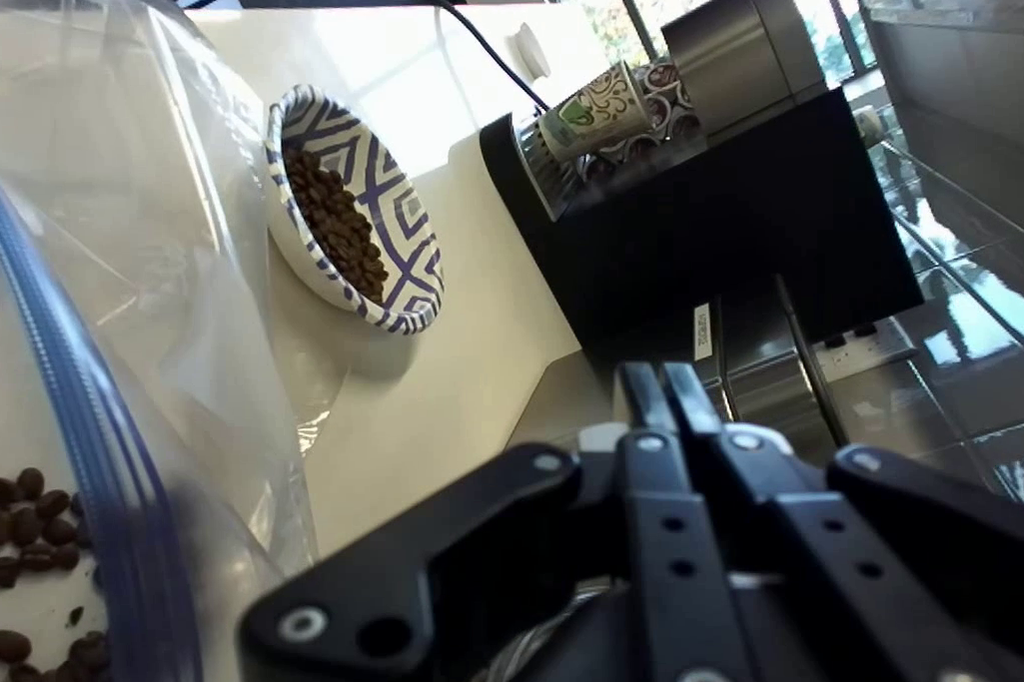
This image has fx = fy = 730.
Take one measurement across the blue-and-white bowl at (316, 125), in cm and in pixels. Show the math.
Real size ≈ 14.0 cm
Edge pixels: (270, 109), (423, 329)
Size in pixels = sqrt((423 - 270)^2 + (329 - 109)^2) = 268 px
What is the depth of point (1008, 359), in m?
0.79
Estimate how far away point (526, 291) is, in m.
0.71
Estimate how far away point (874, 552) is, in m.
0.09
